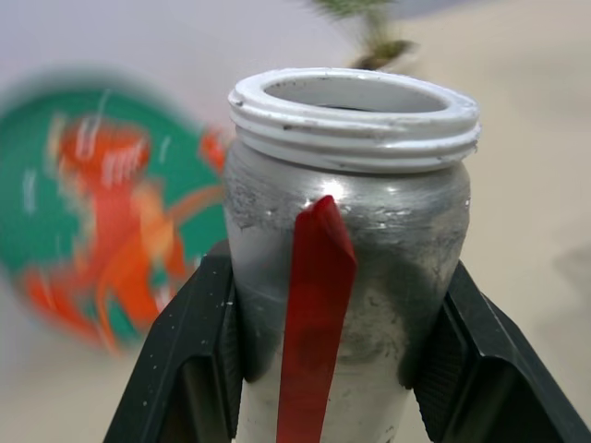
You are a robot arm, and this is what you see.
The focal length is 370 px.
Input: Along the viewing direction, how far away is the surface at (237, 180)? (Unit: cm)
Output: 6.2 centimetres
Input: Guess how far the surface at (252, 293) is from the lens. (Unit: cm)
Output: 6.3 centimetres
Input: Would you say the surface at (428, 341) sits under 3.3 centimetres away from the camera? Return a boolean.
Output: false
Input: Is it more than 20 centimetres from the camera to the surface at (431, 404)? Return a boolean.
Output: false
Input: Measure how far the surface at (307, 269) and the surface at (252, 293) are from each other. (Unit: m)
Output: 0.012 metres
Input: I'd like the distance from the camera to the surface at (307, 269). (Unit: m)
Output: 0.056 metres
